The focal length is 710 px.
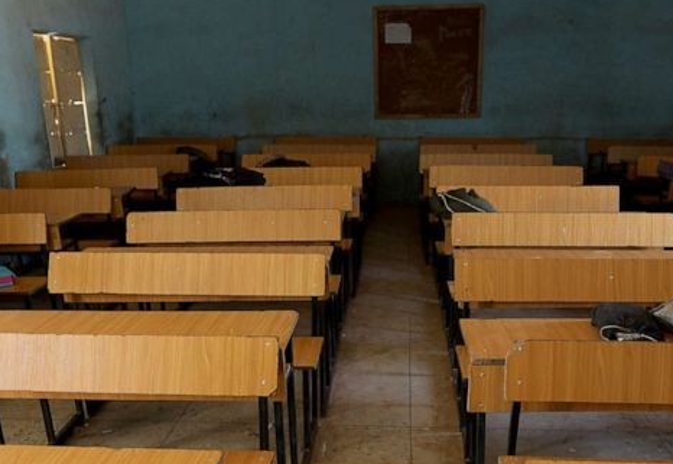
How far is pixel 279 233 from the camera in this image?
3.88 meters

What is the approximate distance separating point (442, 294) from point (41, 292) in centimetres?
280

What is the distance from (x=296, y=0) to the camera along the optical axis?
8.28m

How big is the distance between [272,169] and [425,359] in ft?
7.80

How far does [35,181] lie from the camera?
18.1 feet

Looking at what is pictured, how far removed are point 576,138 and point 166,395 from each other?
7.24 metres

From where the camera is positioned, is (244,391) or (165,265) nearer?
(244,391)

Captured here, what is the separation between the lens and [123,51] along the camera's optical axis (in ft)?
27.5

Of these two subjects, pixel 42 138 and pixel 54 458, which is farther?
pixel 42 138

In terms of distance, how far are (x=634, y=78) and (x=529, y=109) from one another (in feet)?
3.93

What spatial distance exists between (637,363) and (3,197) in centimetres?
416

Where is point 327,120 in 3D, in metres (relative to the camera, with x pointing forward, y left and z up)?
(8.51, 0.09, 1.25)

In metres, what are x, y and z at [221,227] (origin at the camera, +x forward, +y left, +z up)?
(3.90, 0.62, 0.01)

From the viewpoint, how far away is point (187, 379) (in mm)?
1989

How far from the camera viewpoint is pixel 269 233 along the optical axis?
3890 millimetres

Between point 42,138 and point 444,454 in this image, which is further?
point 42,138

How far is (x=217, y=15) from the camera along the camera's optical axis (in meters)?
8.38

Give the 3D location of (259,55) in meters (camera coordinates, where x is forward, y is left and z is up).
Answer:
(8.44, 0.86, 1.96)

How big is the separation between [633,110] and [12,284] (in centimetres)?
683

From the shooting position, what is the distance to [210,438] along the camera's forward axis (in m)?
2.97

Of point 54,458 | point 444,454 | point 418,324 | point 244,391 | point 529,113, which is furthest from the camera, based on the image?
point 529,113

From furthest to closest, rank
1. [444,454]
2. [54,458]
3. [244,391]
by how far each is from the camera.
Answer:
1. [444,454]
2. [244,391]
3. [54,458]

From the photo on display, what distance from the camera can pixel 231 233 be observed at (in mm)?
3911
